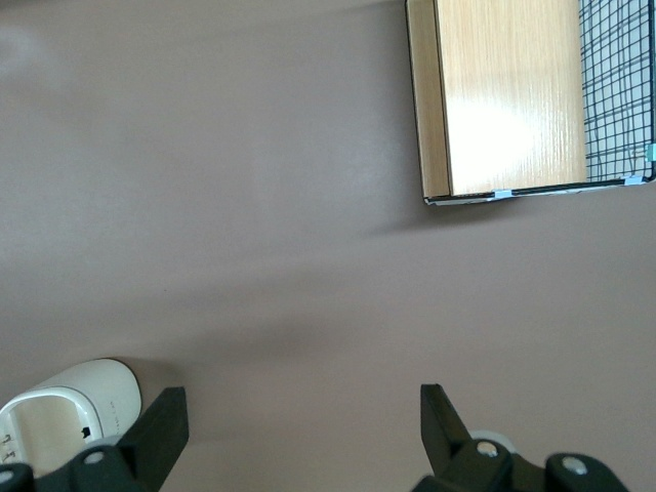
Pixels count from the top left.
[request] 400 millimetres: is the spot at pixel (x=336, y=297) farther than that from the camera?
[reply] yes
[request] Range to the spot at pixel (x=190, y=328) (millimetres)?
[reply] ~628 millimetres
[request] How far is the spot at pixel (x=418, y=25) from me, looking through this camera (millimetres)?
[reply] ~565 millimetres
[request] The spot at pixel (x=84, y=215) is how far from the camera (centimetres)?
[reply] ~61.3 centimetres
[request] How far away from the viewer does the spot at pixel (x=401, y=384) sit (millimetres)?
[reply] ~635 millimetres
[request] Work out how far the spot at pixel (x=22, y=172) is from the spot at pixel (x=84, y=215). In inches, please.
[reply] ~4.6 inches
